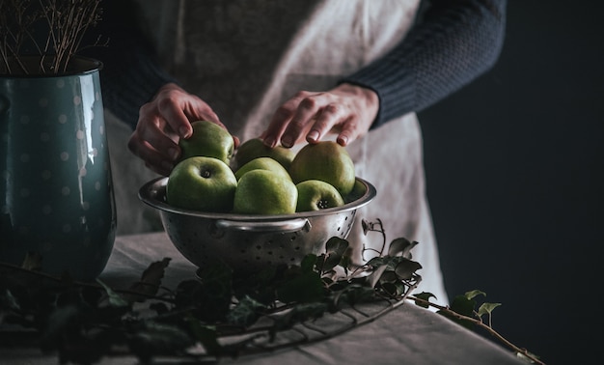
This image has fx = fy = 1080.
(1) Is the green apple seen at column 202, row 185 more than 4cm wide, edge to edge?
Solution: Yes
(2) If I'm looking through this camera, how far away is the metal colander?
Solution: Its depth is about 114.9cm.
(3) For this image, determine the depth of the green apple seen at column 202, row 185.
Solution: 119.2cm from the camera.
